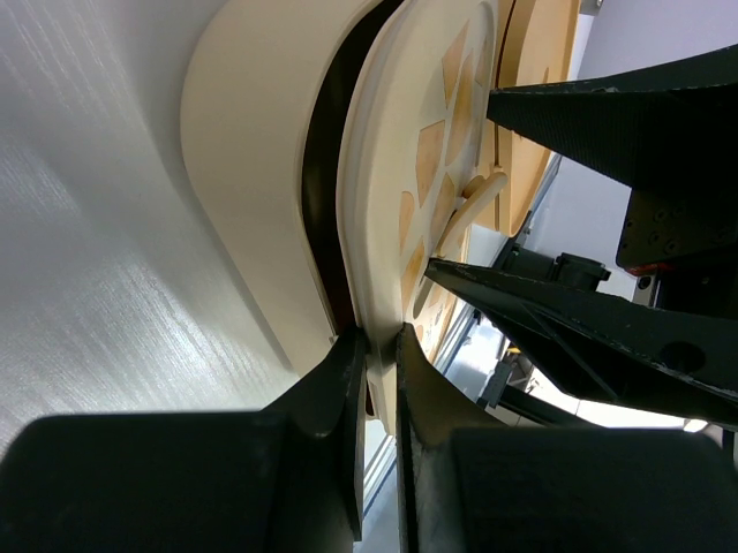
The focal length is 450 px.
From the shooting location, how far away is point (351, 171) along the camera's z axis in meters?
0.09

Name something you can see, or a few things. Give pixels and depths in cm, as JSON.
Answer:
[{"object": "lunch box", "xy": [391, 209], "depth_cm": 10.1}]

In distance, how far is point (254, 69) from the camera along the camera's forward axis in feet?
0.31

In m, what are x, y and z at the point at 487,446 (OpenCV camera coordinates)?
(0.008, 0.012, 0.033)

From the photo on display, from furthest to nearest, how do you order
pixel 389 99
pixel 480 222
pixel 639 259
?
pixel 480 222 > pixel 639 259 > pixel 389 99

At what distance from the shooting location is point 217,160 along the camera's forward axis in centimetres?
10.4

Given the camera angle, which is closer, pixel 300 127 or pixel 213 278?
pixel 300 127

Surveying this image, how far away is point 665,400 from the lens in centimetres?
13.5

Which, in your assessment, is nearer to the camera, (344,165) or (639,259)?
(344,165)

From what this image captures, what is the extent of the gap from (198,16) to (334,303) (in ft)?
0.26

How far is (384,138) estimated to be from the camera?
8.8cm

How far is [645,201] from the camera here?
18.4 centimetres

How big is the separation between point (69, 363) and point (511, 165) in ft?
0.67

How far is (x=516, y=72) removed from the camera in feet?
0.59

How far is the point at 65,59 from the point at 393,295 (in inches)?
3.44

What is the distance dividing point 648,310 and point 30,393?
157 mm

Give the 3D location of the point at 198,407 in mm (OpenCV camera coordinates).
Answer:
(-63, 47, 162)

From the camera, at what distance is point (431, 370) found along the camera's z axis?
102 mm
